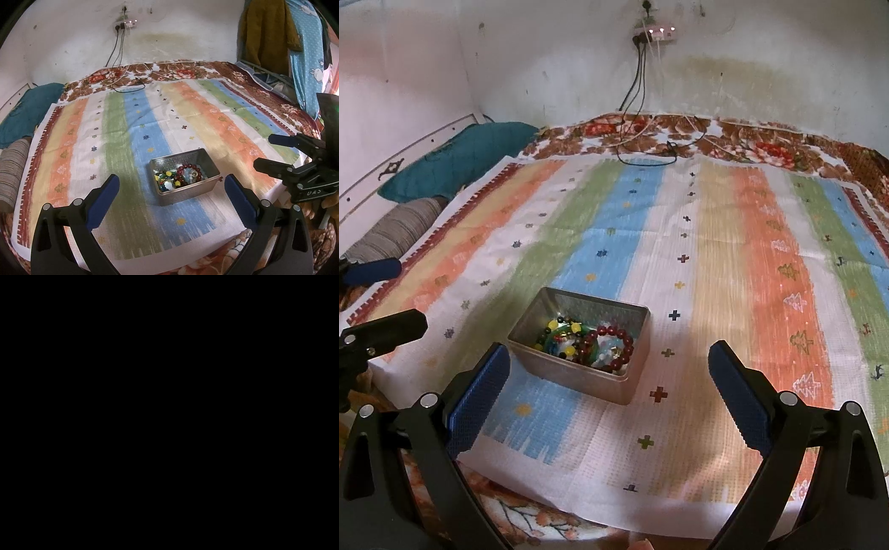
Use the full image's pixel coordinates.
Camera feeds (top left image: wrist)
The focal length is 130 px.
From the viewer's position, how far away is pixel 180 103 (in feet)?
1.99

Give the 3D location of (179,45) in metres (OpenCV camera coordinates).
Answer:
(0.065, -0.816, 0.906)

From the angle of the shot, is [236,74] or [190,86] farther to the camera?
[236,74]

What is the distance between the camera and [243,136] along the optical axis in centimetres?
45.9

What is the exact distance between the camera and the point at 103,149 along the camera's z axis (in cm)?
38.2

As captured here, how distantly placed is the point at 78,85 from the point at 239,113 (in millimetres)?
1087

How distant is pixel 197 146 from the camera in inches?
16.22

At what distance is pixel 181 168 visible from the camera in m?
0.34

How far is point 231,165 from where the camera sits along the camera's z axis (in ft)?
1.17

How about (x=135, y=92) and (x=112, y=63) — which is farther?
(x=112, y=63)

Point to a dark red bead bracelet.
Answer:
(188, 169)

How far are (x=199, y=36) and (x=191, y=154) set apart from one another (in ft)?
3.74

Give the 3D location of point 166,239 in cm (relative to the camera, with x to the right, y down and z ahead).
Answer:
(-1.1, 20.1, 20.5)

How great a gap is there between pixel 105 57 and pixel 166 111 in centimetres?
76.2

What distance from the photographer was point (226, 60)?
1.13 metres

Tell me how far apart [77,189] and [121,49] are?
0.99m

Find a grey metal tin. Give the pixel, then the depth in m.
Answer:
(192,191), 0.261 m

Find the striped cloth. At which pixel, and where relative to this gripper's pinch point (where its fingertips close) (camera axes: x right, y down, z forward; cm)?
(127, 131), offset (-16.1, -6.4, 32.4)

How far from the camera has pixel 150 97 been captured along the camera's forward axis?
0.64m

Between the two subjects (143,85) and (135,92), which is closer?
(135,92)
